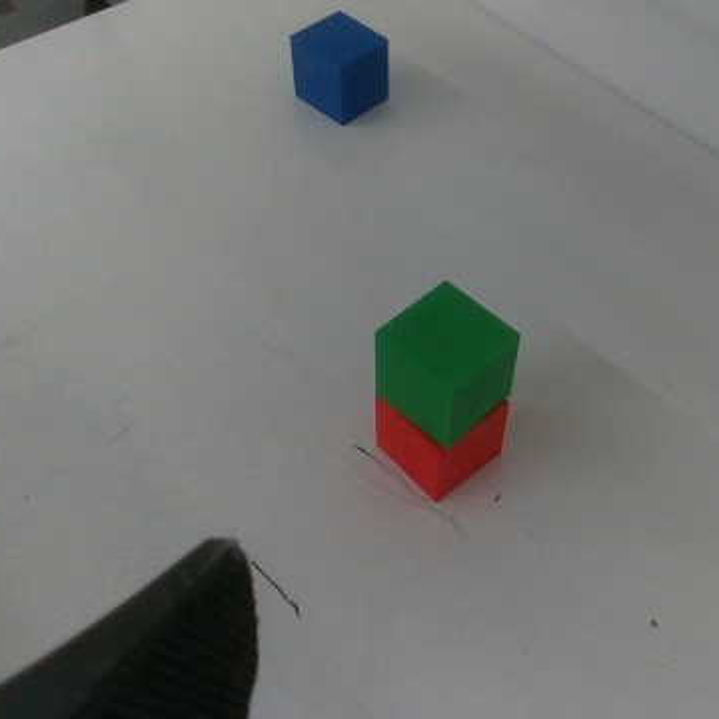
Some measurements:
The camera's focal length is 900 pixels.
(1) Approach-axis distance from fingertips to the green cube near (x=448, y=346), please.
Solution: 30.0 centimeters
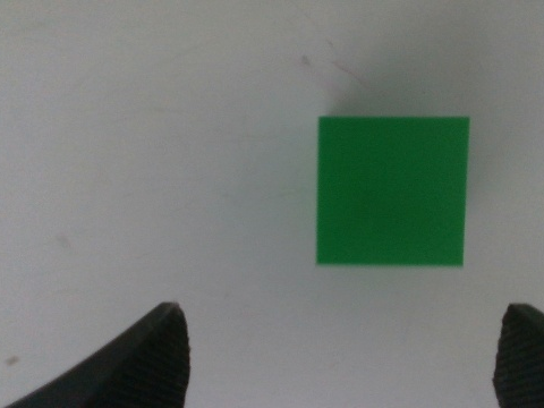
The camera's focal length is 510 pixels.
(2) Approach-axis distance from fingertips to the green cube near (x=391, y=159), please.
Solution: 5.7 centimeters
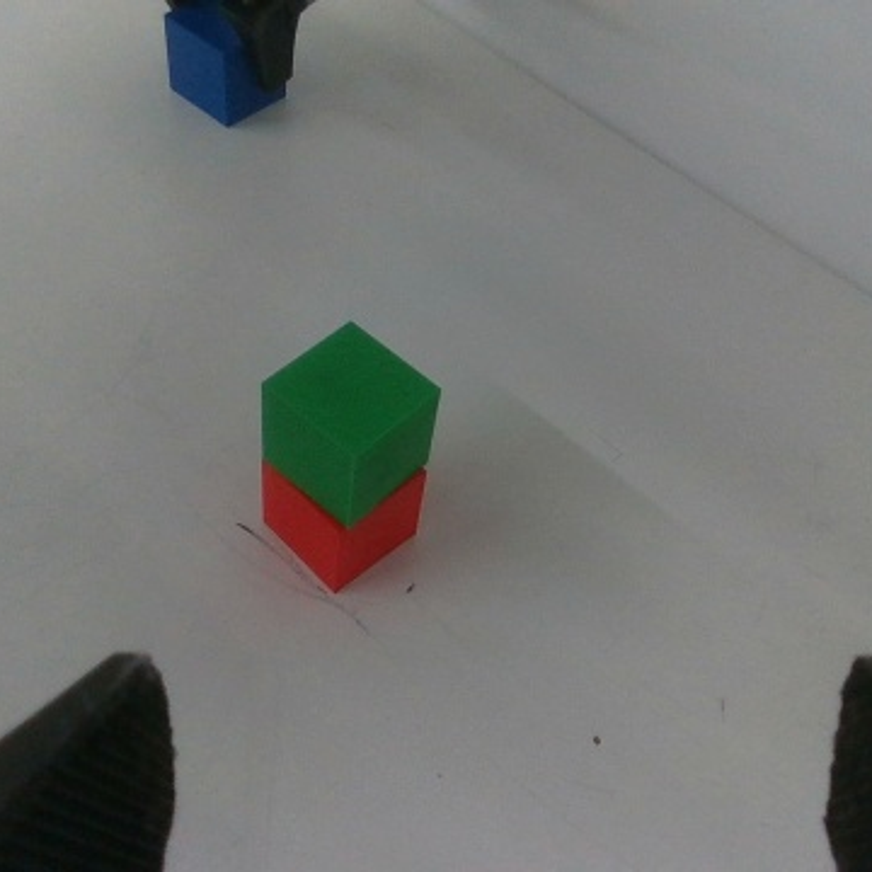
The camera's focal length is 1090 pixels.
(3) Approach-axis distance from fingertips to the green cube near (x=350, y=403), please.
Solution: 29.8 centimeters
